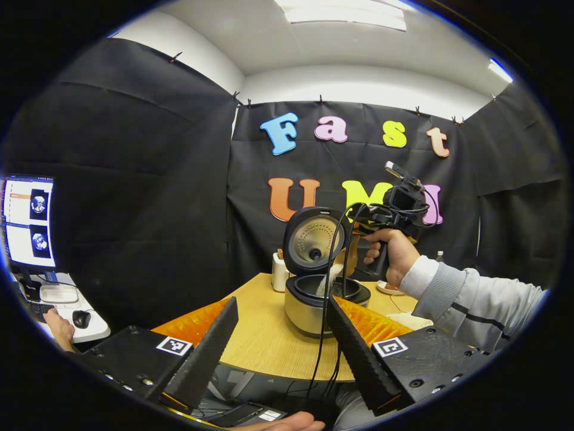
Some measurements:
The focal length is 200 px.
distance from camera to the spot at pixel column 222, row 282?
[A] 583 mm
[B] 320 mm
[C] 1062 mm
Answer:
C
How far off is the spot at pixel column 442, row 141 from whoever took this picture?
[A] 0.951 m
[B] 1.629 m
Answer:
A
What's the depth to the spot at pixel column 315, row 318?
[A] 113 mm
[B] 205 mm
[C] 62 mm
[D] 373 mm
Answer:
D
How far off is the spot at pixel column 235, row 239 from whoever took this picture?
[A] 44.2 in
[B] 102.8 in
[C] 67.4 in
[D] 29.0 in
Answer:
A
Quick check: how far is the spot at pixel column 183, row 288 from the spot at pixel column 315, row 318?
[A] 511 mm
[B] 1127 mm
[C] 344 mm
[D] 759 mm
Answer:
D
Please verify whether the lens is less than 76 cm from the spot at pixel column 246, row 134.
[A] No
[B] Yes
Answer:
A
